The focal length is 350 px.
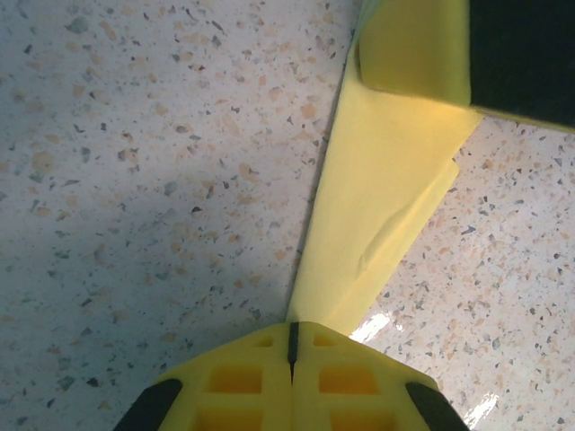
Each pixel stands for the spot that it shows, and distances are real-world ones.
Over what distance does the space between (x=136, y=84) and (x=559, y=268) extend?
5.71 inches

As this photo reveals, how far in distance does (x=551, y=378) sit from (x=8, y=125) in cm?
17.6

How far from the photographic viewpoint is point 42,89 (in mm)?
79

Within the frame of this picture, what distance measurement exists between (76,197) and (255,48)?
58mm

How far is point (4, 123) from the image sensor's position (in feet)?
0.25

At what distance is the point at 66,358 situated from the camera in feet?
0.26

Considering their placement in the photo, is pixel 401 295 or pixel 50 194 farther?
pixel 401 295

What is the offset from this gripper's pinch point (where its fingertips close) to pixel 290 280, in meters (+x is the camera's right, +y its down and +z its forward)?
(0.000, -0.016, 0.002)

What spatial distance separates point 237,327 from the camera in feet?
0.30

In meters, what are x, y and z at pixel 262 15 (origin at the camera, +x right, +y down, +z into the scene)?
(-0.007, -0.053, 0.093)

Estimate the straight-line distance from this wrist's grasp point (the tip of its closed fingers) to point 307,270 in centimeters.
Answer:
2.0

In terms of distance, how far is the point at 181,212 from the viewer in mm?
87

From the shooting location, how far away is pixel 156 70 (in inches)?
3.38

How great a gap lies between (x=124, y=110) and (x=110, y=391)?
6.7cm

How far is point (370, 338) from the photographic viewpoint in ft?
0.33

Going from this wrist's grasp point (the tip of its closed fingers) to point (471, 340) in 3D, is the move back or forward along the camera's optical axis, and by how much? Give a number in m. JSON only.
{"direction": "forward", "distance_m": 0.017}

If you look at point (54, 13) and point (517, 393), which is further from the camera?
point (517, 393)

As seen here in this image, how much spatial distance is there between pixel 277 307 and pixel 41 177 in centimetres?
6.5

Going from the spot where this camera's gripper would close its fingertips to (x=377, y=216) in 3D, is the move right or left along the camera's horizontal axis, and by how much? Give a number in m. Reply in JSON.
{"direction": "right", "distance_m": 0.025}

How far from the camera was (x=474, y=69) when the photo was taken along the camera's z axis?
0.207 ft

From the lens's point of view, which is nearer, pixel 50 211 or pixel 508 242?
pixel 50 211

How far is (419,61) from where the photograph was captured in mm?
75

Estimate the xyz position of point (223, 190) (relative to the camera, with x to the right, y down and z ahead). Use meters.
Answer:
(-0.016, -0.006, 0.090)

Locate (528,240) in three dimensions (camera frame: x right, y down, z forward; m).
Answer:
(0.081, 0.008, 0.117)
